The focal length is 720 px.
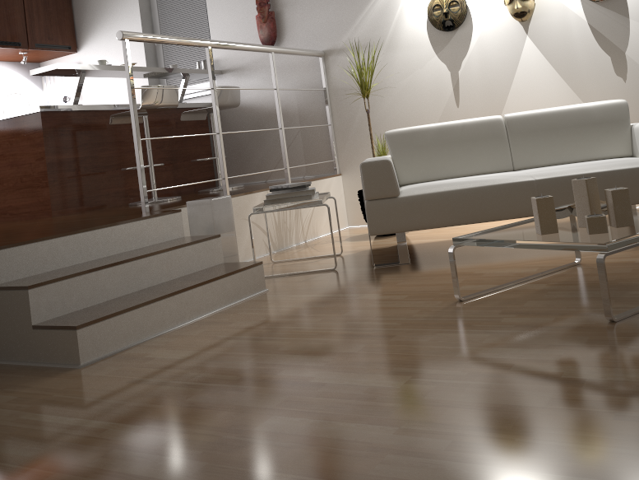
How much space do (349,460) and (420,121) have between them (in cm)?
423

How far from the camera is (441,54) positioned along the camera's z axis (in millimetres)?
5412

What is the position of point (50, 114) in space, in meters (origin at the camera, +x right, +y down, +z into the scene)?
(-1.93, -0.89, 5.05)

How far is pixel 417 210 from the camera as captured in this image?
12.5 feet

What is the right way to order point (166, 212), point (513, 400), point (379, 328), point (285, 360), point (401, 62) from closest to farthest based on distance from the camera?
point (513, 400), point (285, 360), point (379, 328), point (166, 212), point (401, 62)

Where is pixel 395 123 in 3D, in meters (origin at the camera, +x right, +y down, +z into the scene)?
(0.61, -0.92, 5.71)

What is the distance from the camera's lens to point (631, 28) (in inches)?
186

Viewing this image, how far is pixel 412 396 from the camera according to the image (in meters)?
2.00

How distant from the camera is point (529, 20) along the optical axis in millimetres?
5040

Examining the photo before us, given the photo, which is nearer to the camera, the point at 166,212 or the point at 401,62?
the point at 166,212

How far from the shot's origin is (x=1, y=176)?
17.4 feet

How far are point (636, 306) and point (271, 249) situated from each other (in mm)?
2925

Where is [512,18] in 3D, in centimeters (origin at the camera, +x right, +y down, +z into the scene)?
(141, -160, 509)

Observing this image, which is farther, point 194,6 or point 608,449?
point 194,6

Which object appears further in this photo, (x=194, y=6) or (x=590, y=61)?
(x=194, y=6)

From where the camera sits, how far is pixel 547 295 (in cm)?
288

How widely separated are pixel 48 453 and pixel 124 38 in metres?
2.66

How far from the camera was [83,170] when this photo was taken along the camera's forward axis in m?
5.30

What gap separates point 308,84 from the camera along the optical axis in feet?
19.8

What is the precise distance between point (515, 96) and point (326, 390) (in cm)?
367

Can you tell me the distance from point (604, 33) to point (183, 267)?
3.27 metres

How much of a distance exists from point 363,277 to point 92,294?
135 cm

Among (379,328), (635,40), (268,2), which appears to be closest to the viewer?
(379,328)
